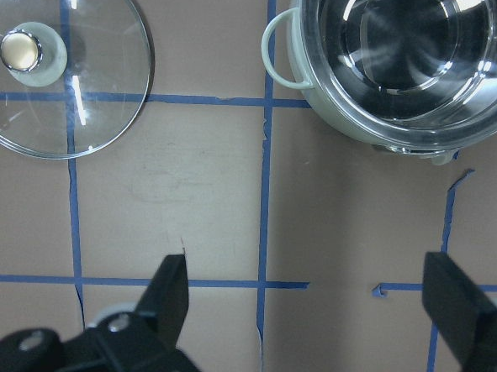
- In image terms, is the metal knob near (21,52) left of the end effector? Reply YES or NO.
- YES.
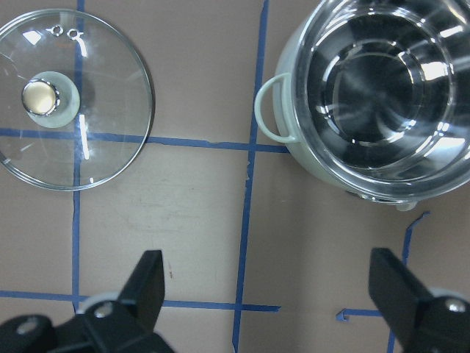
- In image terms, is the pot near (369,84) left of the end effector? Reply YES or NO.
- NO.
